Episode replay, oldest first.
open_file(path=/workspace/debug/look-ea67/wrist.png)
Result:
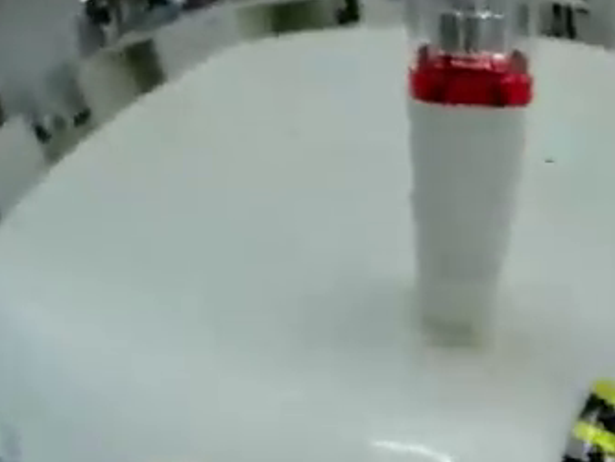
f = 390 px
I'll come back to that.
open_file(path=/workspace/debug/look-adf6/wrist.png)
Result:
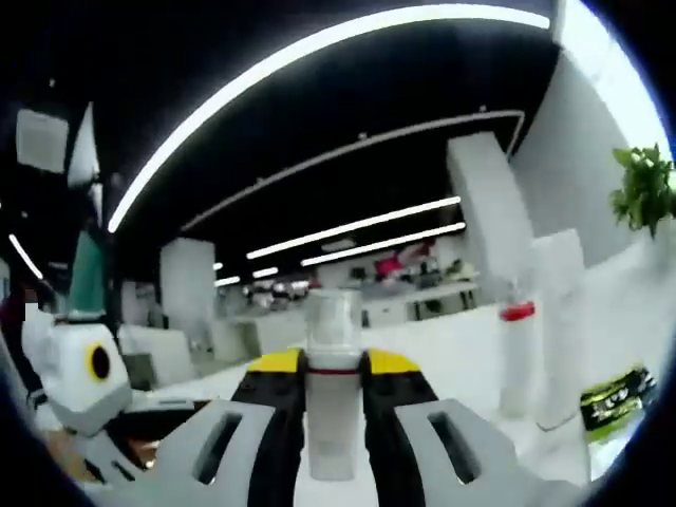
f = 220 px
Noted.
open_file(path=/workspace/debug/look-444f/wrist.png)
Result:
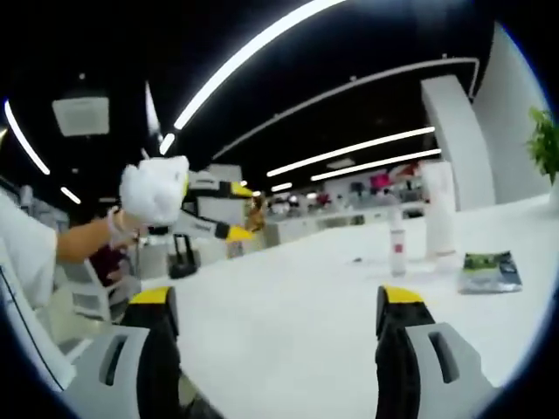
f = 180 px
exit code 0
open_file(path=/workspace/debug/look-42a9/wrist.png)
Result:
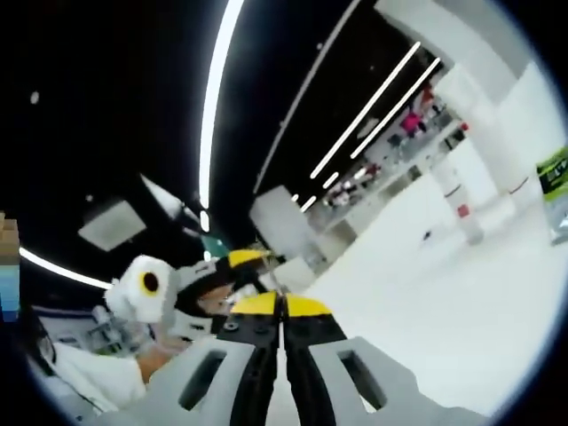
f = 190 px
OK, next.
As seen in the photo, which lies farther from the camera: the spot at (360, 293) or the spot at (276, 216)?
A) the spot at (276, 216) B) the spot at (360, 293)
A)
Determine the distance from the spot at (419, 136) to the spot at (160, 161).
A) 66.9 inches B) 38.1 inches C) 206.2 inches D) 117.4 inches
C)
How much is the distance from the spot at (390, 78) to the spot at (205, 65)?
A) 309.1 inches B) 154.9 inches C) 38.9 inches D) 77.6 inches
B)
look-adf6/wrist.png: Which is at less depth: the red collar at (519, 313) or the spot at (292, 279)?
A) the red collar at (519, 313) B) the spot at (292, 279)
A)
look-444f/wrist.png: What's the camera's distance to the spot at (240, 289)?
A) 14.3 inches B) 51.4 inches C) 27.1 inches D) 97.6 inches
A)
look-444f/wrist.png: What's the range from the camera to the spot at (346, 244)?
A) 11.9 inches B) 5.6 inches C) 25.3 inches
C)
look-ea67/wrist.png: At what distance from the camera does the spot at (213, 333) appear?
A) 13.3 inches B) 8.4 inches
B)
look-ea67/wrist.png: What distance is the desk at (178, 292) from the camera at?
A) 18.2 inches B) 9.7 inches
B)
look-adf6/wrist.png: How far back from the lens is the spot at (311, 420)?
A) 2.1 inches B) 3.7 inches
B)
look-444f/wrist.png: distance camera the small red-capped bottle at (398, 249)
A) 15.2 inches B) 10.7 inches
B)
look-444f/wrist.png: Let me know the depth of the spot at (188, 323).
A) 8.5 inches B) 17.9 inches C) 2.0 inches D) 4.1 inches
A)
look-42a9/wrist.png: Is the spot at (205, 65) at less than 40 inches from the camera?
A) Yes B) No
B)
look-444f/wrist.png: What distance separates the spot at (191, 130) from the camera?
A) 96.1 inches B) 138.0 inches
B)
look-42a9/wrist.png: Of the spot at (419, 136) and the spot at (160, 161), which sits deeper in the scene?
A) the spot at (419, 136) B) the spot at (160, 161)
A)
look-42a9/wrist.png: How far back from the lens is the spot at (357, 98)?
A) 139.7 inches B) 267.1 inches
A)
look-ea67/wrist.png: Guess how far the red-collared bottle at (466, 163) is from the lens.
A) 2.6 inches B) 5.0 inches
B)
